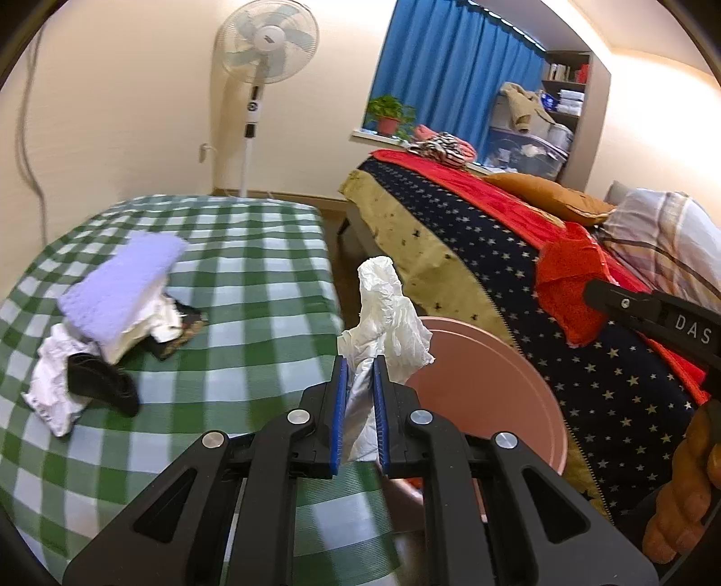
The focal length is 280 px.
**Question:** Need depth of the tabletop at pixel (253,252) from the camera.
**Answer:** 0.350 metres

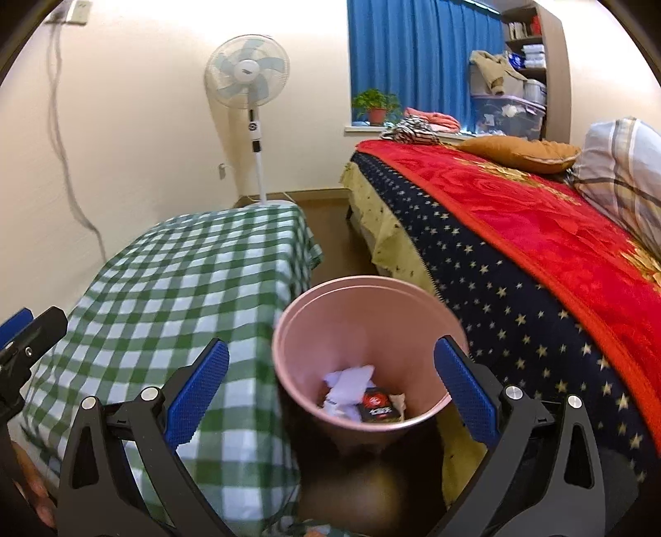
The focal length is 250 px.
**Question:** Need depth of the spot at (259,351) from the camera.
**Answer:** 0.273 metres

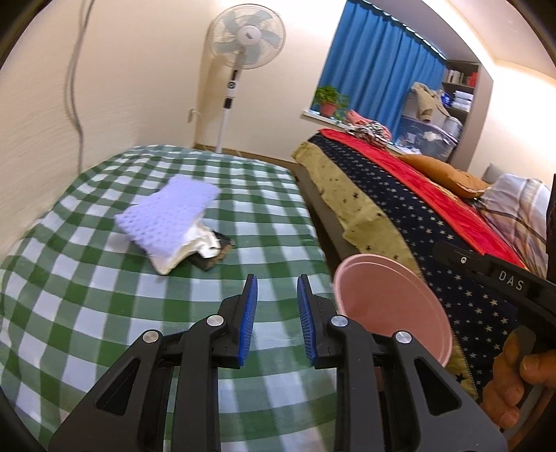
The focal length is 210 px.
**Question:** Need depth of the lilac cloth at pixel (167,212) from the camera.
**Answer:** 0.234 metres

